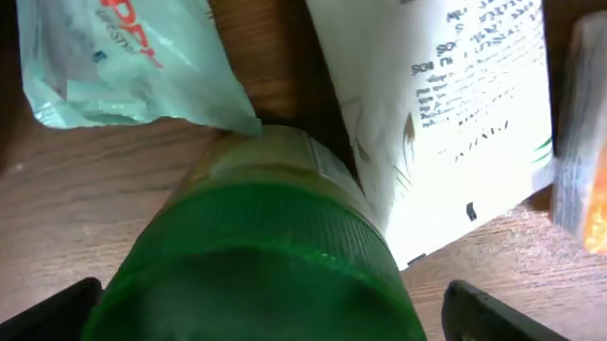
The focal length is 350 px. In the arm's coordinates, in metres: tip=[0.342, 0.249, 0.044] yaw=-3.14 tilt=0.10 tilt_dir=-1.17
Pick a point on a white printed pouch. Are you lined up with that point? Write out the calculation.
White printed pouch: pixel (446, 97)
Spot straight below the gripper: (275, 213)
Gap right in the image ≈ 0.043 m
Gap up in the image ≈ 0.053 m
Image right, in the arm's axes = (cos(yaw), sin(yaw)) = (cos(-3.14), sin(-3.14)) = (-1.000, -0.002)
Image up, in the arm's axes = (-sin(yaw), cos(yaw)) = (0.002, -1.000)
Move = gap right × image right + gap up × image up = 0.043 × (-1.000, -0.002) + 0.053 × (0.002, -1.000) = (-0.043, -0.053) m
Goal = tip + move = (0.342, 0.249) + (-0.043, -0.053) = (0.299, 0.196) m
Length of the move = √((-0.043)² + (-0.053)²) = 0.068 m
Lined up (within 0.02 m)? 0.068 ≥ 0.02, so no
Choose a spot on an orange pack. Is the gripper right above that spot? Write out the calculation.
Orange pack: pixel (590, 139)
Spot straight below the gripper: (275, 213)
Gap right in the image ≈ 0.100 m
Gap up in the image ≈ 0.038 m
Image right, in the arm's axes = (cos(yaw), sin(yaw)) = (cos(-3.14), sin(-3.14)) = (-1.000, -0.002)
Image up, in the arm's axes = (-sin(yaw), cos(yaw)) = (0.002, -1.000)
Move = gap right × image right + gap up × image up = 0.100 × (-1.000, -0.002) + 0.038 × (0.002, -1.000) = (-0.100, -0.038) m
Goal = tip + move = (0.342, 0.249) + (-0.100, -0.038) = (0.242, 0.211) m
Length of the move = √((-0.100)² + (-0.038)²) = 0.107 m
Lined up (within 0.02 m)? 0.107 ≥ 0.02, so no
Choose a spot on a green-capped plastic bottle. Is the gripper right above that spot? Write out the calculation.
Green-capped plastic bottle: pixel (251, 269)
Spot straight below the gripper: (275, 213)
Gap right in the image ≈ -0.002 m
Gap up in the image ≈ 0.030 m, ignoring height (the point only appears below the landing spot because of the viewpoint)
Image right, in the arm's axes = (cos(yaw), sin(yaw)) = (cos(-3.14), sin(-3.14)) = (-1.000, -0.002)
Image up, in the arm's axes = (-sin(yaw), cos(yaw)) = (0.002, -1.000)
Move = gap right × image right + gap up × image up = -0.002 × (-1.000, -0.002) + 0.030 × (0.002, -1.000) = (0.002, -0.030) m
Goal = tip + move = (0.342, 0.249) + (0.002, -0.030) = (0.344, 0.219) m
Length of the move = √(0.002² + (-0.030)²) = 0.030 m
Lined up (within 0.02 m)? 0.030 ≥ 0.02, so no
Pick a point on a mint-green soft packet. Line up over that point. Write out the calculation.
Mint-green soft packet: pixel (123, 54)
Spot straight below the gripper: (275, 213)
Gap right in the image ≈ -0.037 m
Gap up in the image ≈ 0.063 m
Image right, in the arm's axes = (cos(yaw), sin(yaw)) = (cos(-3.14), sin(-3.14)) = (-1.000, -0.002)
Image up, in the arm's axes = (-sin(yaw), cos(yaw)) = (0.002, -1.000)
Move = gap right × image right + gap up × image up = -0.037 × (-1.000, -0.002) + 0.063 × (0.002, -1.000) = (0.037, -0.063) m
Goal = tip + move = (0.342, 0.249) + (0.037, -0.063) = (0.379, 0.186) m
Length of the move = √(0.037² + (-0.063)²) = 0.073 m
Lined up already (within 0.02 m)? 0.073 ≥ 0.02, so no
